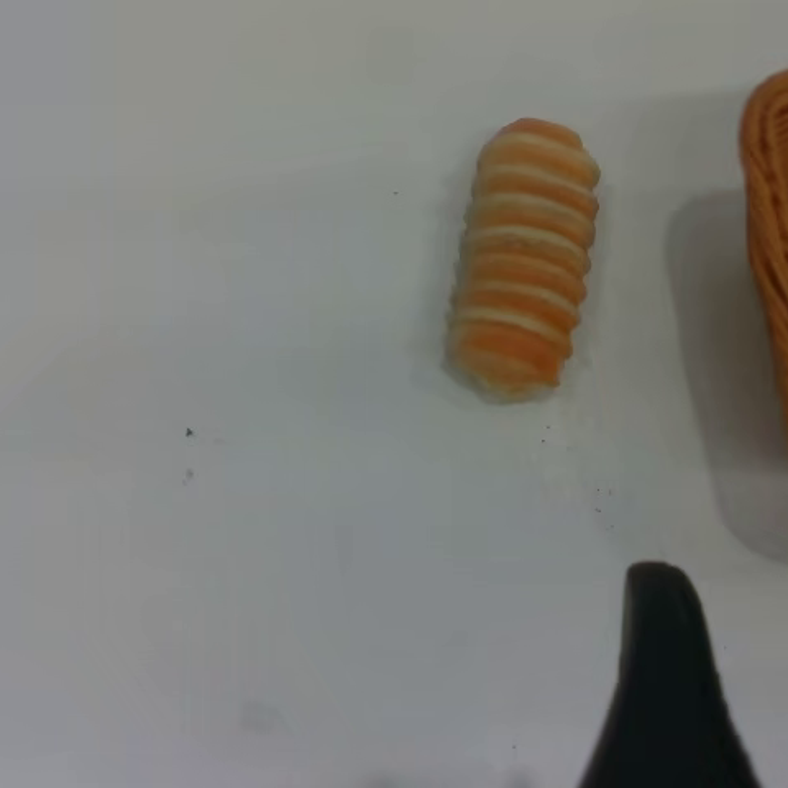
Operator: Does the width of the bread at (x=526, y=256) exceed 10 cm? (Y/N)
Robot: N
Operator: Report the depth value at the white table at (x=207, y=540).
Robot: Around 45.2 cm
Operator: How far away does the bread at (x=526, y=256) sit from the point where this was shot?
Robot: Around 47.6 cm
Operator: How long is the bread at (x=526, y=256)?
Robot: Around 14.7 cm
